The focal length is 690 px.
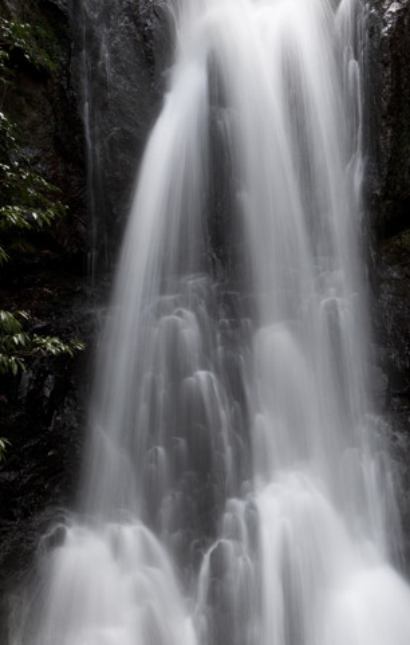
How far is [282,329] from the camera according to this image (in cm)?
1002

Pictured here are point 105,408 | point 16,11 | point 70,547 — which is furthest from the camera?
point 16,11

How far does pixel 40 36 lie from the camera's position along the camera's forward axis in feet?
35.4

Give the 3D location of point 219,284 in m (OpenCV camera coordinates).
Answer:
(0.23, -0.49, 10.45)

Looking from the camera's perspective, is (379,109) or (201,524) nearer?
(201,524)

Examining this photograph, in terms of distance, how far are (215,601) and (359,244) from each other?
5610 millimetres

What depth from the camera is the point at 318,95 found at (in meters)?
11.4

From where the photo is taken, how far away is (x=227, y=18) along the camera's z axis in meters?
12.7

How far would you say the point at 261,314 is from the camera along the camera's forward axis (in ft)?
33.3

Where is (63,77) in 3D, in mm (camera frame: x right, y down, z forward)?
(-1947, -3378, 11172)

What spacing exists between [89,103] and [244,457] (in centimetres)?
581

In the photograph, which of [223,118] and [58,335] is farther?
[223,118]

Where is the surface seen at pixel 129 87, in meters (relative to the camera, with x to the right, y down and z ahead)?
(-1.07, -3.43, 11.66)

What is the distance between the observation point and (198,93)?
464 inches

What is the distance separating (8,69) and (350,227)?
4.88 m

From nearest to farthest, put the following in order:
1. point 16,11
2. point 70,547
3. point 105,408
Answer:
point 70,547 → point 105,408 → point 16,11

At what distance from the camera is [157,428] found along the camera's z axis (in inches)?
357

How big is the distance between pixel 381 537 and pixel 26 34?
719 cm

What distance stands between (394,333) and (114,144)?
5.04 meters

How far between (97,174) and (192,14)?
369 centimetres

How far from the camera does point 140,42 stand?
1195 centimetres

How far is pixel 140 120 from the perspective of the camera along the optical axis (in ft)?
37.9
